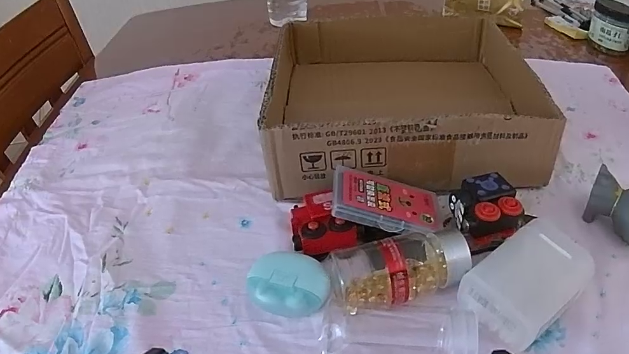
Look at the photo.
Suppose the white box at (526, 291) gets nudged to the right in the picture; would it end up more centred?
no
Going sideways from the right border of the picture to the red toy train, would the path cross the grey toy animal's horizontal position?
yes
Of the two upright gridlines in a rule-of-thirds overlay, which one, left or right, is more distant from the grey toy animal?
left
